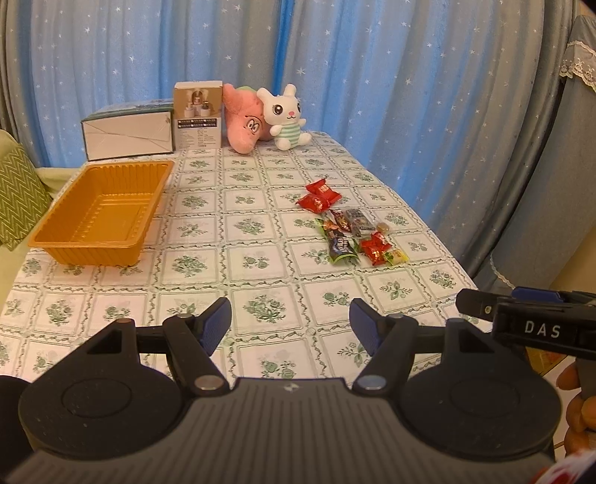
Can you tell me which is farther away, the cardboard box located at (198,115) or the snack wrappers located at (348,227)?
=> Farther: the cardboard box
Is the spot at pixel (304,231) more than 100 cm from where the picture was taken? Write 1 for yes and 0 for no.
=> 0
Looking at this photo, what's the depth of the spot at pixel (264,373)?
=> It's 28.1 cm away.
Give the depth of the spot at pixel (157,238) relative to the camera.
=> That's 43.0 cm.
